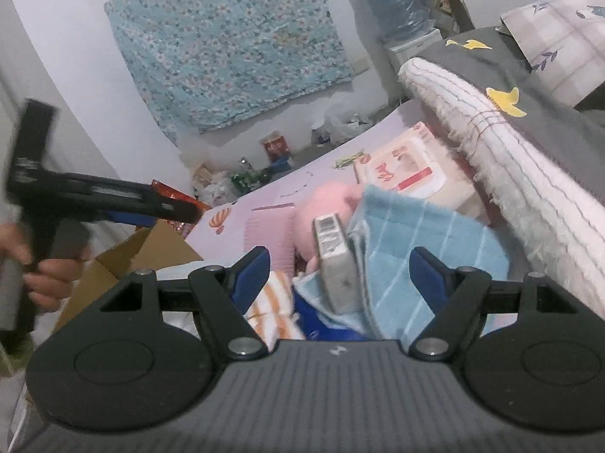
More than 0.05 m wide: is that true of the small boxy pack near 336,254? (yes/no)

no

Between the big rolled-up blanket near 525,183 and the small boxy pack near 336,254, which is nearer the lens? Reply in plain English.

In this photo, of the small boxy pack near 336,254 and the big rolled-up blanket near 525,183, the one closer to the camera is the big rolled-up blanket.

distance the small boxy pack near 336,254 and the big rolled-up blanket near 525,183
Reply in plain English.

The real-world distance between the small boxy pack near 336,254 and the big rolled-up blanket near 525,183 is approximately 13.4 cm.

